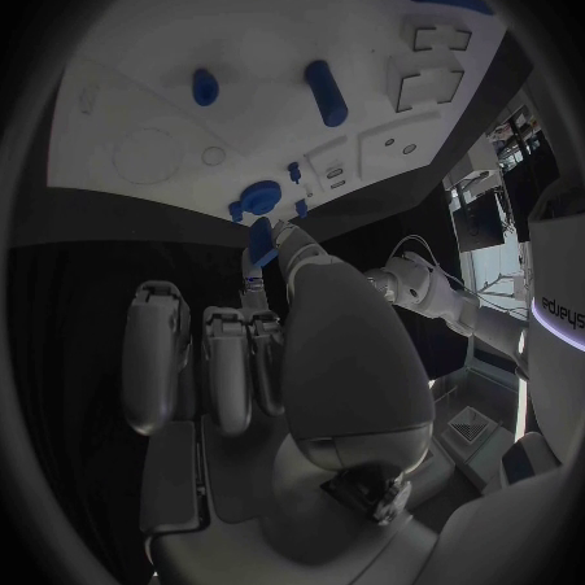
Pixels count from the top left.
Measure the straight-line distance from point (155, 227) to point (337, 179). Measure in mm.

291 mm

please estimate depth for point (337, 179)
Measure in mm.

248 mm

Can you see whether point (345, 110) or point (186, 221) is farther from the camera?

Point (186, 221)

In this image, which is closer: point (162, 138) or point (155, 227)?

Point (162, 138)

